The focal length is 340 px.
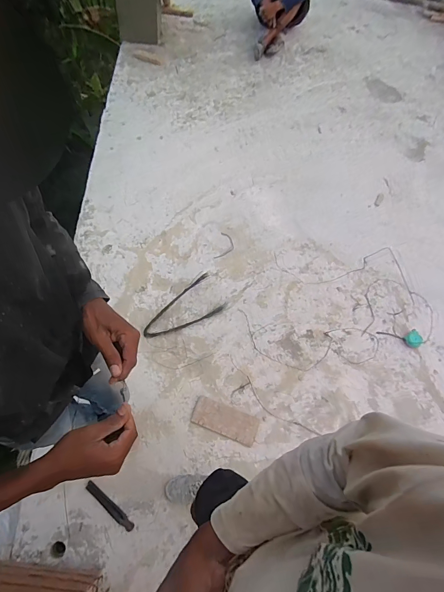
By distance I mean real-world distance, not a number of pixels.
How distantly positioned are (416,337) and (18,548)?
6.463ft

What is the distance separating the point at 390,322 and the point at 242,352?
0.81m

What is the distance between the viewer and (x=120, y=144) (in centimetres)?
222.2

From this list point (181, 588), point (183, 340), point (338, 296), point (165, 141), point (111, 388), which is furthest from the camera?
point (165, 141)

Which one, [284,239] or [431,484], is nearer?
[431,484]

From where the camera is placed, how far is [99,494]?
1.22 meters

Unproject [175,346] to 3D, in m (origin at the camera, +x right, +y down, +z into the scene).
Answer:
(-0.233, 0.253, 1.607)

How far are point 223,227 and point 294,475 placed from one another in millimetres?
1728

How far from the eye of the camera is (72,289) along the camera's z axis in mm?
527

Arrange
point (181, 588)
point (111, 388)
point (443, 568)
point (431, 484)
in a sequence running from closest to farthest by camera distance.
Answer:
1. point (443, 568)
2. point (431, 484)
3. point (181, 588)
4. point (111, 388)

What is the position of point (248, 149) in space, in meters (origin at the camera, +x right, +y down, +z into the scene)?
(0.159, -0.951, 2.375)

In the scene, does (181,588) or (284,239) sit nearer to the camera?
(181,588)

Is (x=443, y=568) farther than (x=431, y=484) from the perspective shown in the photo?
No

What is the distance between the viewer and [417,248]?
2129 millimetres

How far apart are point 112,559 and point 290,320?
131.3 centimetres

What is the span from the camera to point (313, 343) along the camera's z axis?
1.73m

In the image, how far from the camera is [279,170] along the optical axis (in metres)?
2.30

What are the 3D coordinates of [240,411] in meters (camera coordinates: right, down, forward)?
(0.083, 0.535, 1.492)

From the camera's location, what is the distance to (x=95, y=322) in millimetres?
511

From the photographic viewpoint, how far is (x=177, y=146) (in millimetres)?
2312

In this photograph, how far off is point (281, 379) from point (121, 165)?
1.63 meters

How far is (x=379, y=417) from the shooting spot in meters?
0.36

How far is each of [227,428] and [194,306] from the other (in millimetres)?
627
